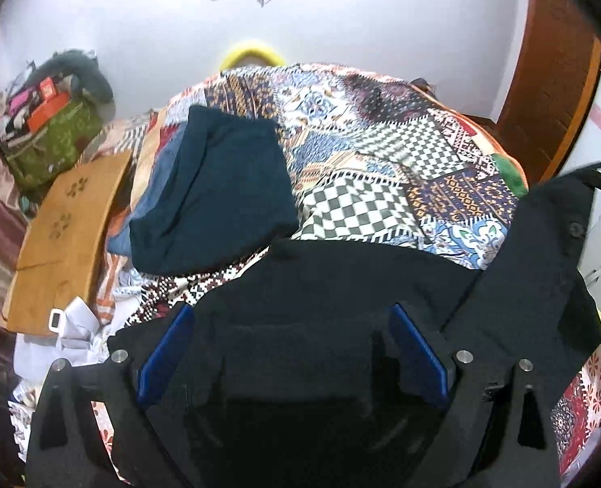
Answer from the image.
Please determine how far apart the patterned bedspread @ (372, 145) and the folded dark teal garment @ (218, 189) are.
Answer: It comes to 26.8 cm.
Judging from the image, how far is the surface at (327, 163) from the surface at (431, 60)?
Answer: They're about 164.9 cm apart.
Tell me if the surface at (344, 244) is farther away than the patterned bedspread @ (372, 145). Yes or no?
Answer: No.
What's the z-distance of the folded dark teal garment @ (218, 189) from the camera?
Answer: The camera is 36.5 cm from the folded dark teal garment @ (218, 189).
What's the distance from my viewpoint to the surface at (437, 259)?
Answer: Roughly 21.2 cm from the viewpoint.
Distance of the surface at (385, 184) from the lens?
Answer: It's 33.5 cm away.
